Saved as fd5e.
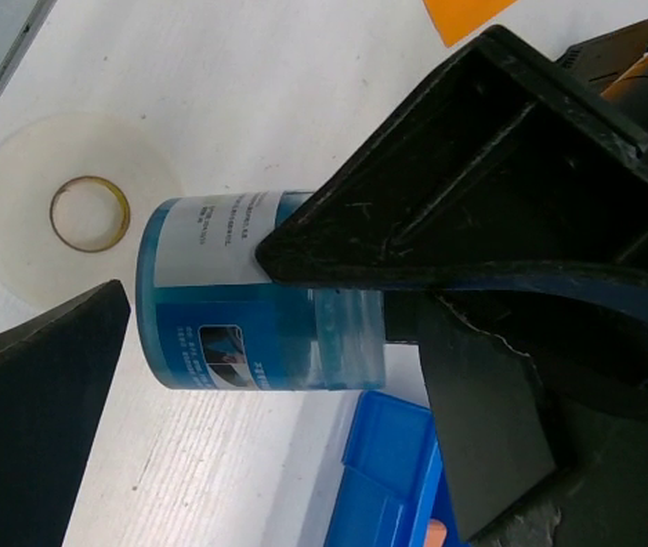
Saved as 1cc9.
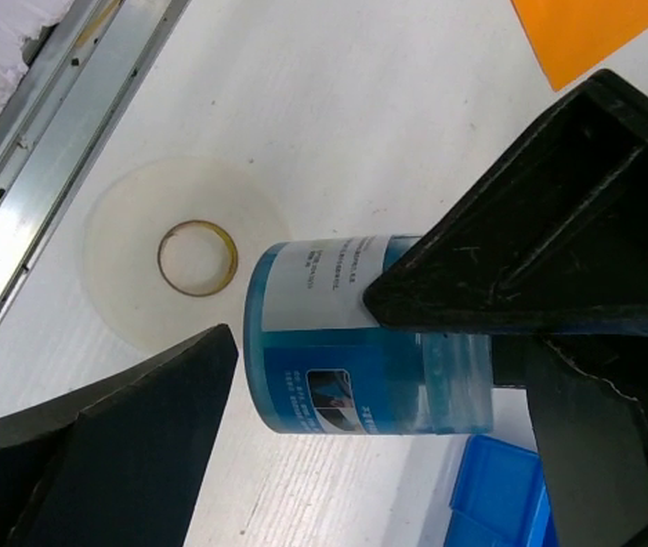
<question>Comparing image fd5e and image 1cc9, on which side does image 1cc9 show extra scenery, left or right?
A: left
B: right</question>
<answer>A</answer>
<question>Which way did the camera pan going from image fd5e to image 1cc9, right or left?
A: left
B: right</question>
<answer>A</answer>
